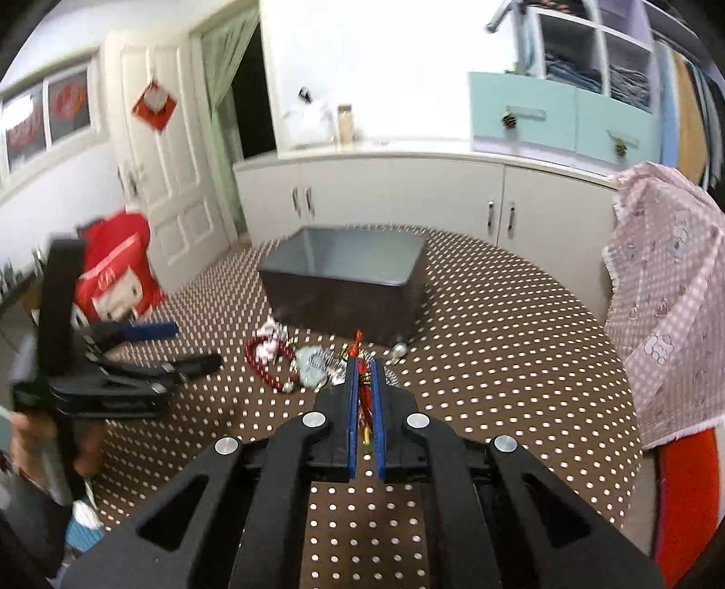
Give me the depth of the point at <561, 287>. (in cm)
approx. 28.4 centimeters
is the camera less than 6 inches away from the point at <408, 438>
yes
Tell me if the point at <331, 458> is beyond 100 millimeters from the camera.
no
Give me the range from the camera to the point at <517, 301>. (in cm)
approx. 27.5 centimeters
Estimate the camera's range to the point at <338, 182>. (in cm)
approx. 98.7 centimeters
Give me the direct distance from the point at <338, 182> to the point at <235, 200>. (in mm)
approx. 1625 millimeters
